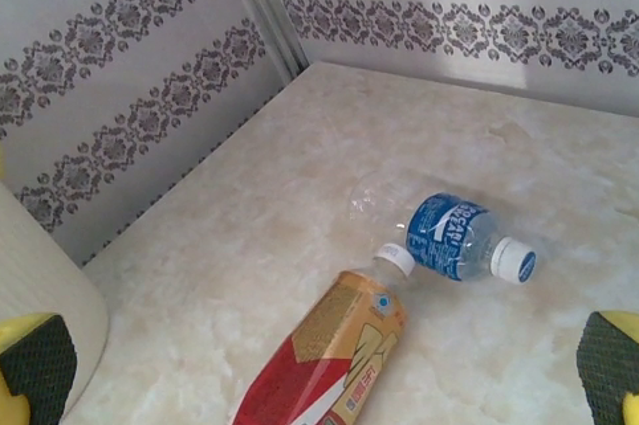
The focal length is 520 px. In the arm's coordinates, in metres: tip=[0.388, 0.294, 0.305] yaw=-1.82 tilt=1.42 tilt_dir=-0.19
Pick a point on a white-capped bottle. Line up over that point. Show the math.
White-capped bottle: pixel (452, 236)
Spot straight below the gripper: below the image
Gap right in the image ≈ 0.014 m
Gap up in the image ≈ 0.228 m
Image right, in the arm's axes = (cos(yaw), sin(yaw)) = (cos(-1.82), sin(-1.82)) = (-0.247, -0.969)
Image up, in the arm's axes = (-sin(yaw), cos(yaw)) = (0.969, -0.247)
Move = gap right × image right + gap up × image up = 0.014 × (-0.247, -0.969) + 0.228 × (0.969, -0.247) = (0.217, -0.070) m
Target = tip + move = (0.388, 0.294) + (0.217, -0.070) = (0.605, 0.224) m
Distance to move = √(0.217² + (-0.070)²) = 0.228 m
Lined up already (within 0.02 m)? 0.228 ≥ 0.02, so no
